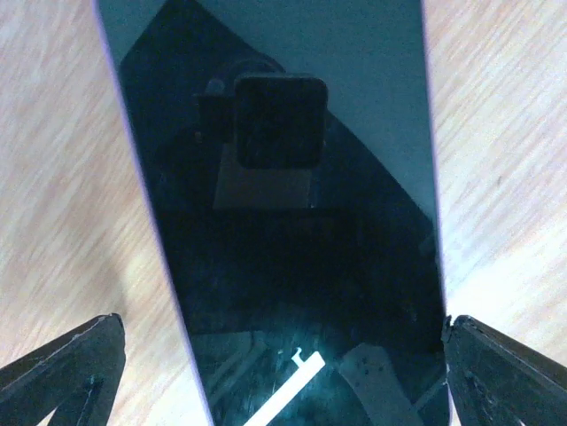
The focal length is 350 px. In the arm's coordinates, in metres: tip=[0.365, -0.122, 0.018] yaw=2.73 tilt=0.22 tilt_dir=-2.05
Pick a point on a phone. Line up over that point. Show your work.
Phone: pixel (276, 114)
Going straight down, the gripper lands at: (283, 324)
Offset right in the image ≈ -0.001 m
Offset up in the image ≈ 0.058 m
Image right, in the arm's axes = (cos(yaw), sin(yaw)) = (cos(2.73), sin(2.73)) = (-0.916, 0.400)
Image up, in the arm's axes = (-sin(yaw), cos(yaw)) = (-0.400, -0.916)
Move = offset right × image right + offset up × image up = -0.001 × (-0.916, 0.400) + 0.058 × (-0.400, -0.916) = (-0.022, -0.054) m
Target = tip + move = (0.365, -0.122) + (-0.022, -0.054) = (0.343, -0.176) m
Length of the move = √((-0.022)² + (-0.054)²) = 0.058 m
Already lined up (within 0.02 m)? 0.058 ≥ 0.02, so no
